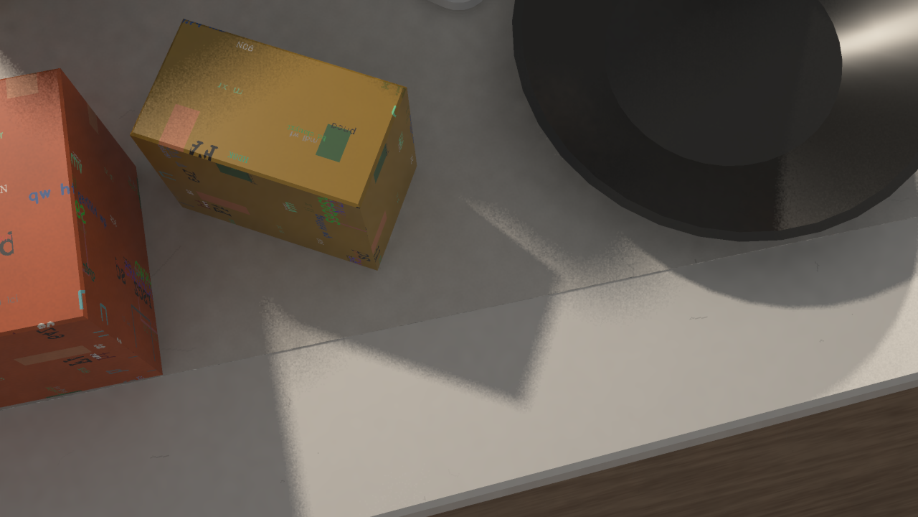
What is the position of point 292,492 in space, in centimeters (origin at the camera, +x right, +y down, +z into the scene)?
(-5.0, 7.0, 33.5)

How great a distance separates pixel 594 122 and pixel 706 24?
5.6 centimetres

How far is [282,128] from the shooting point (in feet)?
1.00

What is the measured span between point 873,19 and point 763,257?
8.8cm

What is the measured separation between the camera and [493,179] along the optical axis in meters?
0.36

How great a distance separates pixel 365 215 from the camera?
30.7cm

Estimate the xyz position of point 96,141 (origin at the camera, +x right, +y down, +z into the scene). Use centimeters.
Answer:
(-10.3, -3.3, 32.0)

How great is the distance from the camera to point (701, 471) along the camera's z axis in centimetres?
108.7

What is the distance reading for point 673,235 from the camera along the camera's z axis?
35.6 centimetres

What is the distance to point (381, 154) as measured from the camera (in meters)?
0.30

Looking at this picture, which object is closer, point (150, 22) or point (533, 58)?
point (533, 58)

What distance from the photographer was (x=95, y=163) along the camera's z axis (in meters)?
0.31

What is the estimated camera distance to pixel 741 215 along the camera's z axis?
0.34 meters

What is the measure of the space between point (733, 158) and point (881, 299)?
63 mm

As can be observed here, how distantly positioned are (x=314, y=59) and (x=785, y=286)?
0.529 feet

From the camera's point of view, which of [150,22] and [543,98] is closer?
[543,98]

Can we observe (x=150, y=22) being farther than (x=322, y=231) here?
Yes

